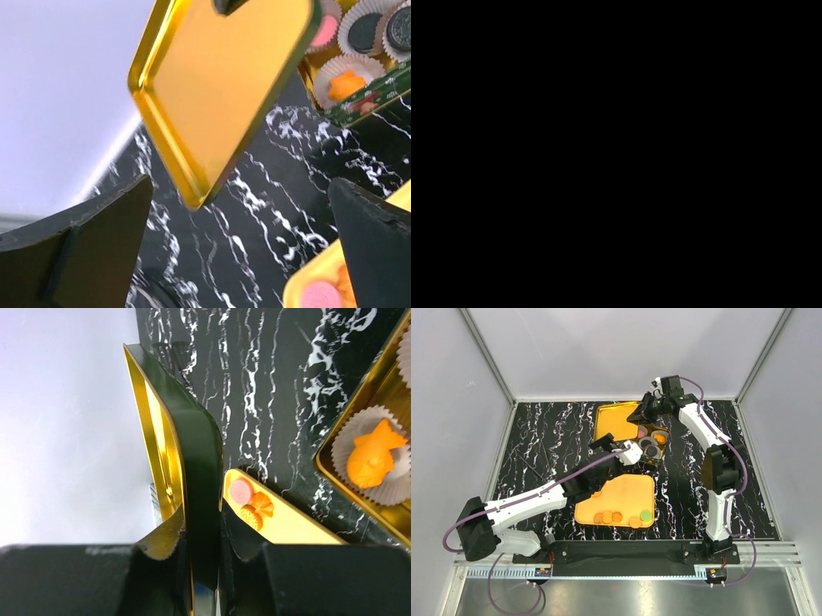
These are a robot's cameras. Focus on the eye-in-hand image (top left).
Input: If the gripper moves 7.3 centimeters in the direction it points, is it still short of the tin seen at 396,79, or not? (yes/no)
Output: yes
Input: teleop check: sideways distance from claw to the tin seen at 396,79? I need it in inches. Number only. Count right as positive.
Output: +5.9
